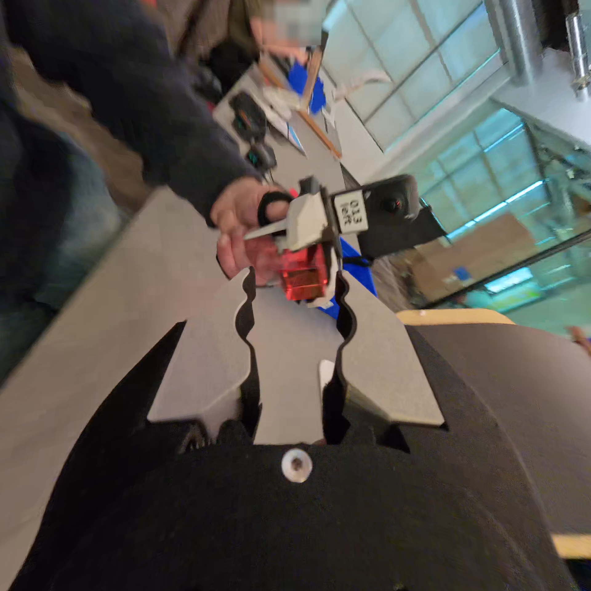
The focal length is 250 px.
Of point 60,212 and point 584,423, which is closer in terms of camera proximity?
point 60,212

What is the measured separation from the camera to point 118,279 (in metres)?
0.32

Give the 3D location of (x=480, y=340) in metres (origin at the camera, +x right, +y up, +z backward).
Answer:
(0.331, -0.081, -0.443)

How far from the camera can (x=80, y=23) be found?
223 millimetres

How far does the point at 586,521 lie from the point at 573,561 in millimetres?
1405

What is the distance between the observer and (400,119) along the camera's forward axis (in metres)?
4.53

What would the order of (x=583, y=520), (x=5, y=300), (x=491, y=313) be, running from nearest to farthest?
(x=5, y=300), (x=583, y=520), (x=491, y=313)

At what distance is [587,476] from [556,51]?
574.1cm

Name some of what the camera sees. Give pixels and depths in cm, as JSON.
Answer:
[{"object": "cube", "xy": [302, 279], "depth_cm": 14.9}]

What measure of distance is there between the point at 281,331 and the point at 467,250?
397.5 centimetres

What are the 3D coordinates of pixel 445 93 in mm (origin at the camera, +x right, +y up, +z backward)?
(2563, 3446, -4235)

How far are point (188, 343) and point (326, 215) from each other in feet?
0.59

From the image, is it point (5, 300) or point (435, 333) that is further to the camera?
point (435, 333)

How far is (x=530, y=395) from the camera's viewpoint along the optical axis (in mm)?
387

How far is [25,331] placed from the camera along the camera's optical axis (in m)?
0.27

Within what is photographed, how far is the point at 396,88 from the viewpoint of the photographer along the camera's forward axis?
4.21 m

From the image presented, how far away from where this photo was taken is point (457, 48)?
150.90 inches

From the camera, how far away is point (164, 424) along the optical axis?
0.198ft
